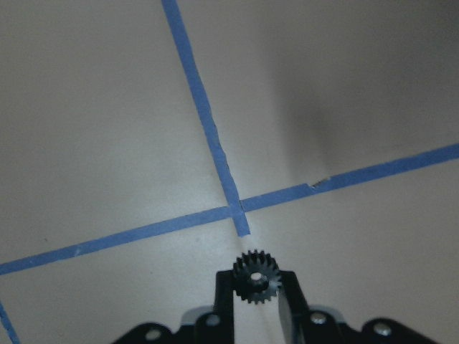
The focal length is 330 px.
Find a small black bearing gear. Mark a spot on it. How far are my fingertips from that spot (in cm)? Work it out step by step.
Where the fingertips would meet: at (255, 292), depth ≈ 16.0 cm
Small black bearing gear: at (255, 271), depth ≈ 14.8 cm
Forward = object depth - fingertip depth = 14.8 - 16.0 = -1.2 cm
Right of the fingertips ≈ -0.1 cm
Down from the fingertips ≈ -1.3 cm
Distance = √(forward² + right² + down²) = √((-1.2)² + (-0.1)² + (-1.3)²) = 1.8 cm
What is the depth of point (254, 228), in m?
0.250
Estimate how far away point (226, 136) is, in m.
0.237
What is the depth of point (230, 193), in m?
0.246
